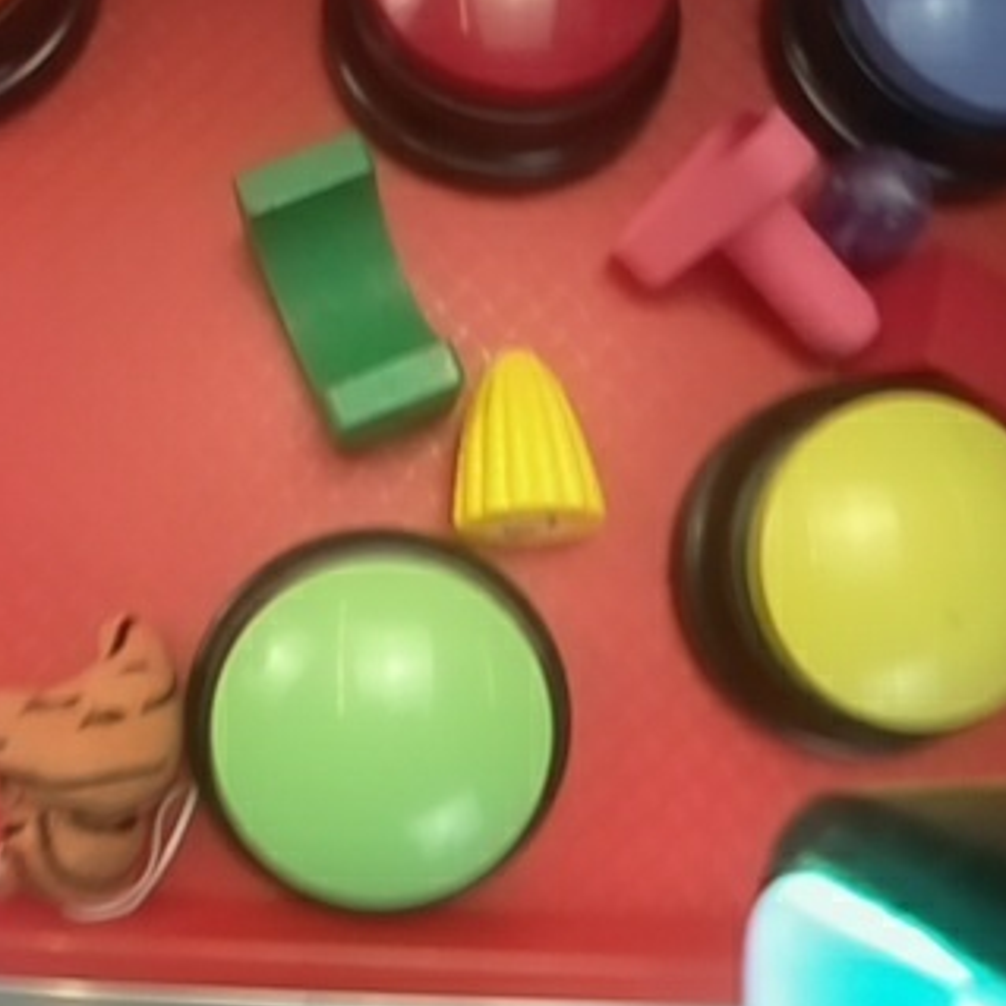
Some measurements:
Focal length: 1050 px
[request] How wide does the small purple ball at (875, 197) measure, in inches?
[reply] 1.0in
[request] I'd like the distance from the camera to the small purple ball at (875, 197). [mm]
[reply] 231mm
